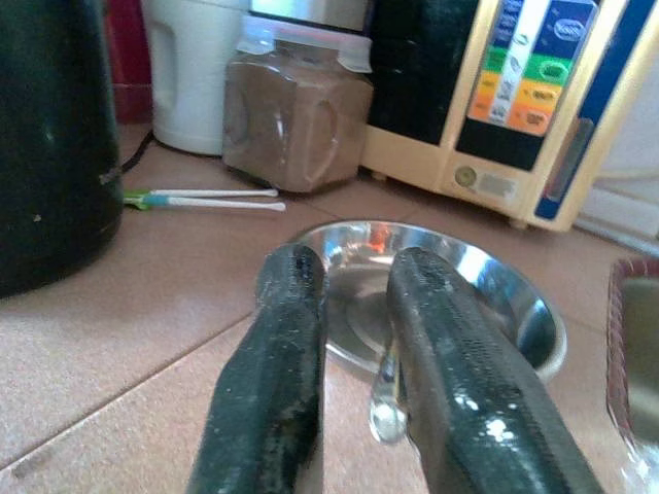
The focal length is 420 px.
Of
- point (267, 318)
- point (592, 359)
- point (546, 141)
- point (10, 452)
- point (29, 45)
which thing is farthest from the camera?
point (546, 141)

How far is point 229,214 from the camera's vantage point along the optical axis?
1.142 ft

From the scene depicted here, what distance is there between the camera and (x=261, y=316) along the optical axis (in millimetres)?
72

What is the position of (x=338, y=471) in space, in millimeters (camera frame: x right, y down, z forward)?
(2, 92, 168)

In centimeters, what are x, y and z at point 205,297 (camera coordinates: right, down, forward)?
(-7.7, 3.1, 25.0)

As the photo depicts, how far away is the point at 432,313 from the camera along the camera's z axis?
70mm

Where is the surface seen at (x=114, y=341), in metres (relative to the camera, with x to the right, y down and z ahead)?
(-0.111, 0.048, 0.209)

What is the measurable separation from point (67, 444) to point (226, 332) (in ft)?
0.282

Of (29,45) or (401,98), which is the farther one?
(401,98)

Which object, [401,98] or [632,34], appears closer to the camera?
[632,34]

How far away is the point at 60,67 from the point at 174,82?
0.781 ft

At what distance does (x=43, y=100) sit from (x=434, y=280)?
217mm

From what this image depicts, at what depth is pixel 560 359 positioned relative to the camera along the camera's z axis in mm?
206

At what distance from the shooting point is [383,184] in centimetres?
47.1

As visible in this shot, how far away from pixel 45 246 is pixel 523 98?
0.369 metres

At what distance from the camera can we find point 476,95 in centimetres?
37.3

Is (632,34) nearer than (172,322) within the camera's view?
No

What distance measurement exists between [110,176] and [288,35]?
0.189 metres

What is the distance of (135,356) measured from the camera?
0.202 metres

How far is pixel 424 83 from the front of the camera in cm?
39.4

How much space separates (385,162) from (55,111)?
0.308 metres

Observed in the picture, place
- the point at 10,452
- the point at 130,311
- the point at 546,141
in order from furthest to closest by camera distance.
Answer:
the point at 546,141, the point at 130,311, the point at 10,452

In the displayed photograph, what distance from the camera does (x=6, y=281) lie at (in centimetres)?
21.3
